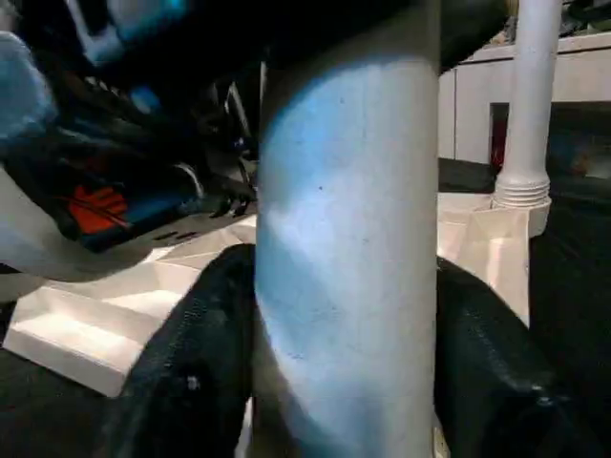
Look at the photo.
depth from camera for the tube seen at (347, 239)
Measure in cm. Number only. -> 7.2
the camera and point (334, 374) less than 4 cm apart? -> No
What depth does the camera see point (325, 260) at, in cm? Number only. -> 7.2
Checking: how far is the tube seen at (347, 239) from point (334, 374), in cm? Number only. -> 2.6
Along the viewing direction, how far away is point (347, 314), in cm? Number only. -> 7.2
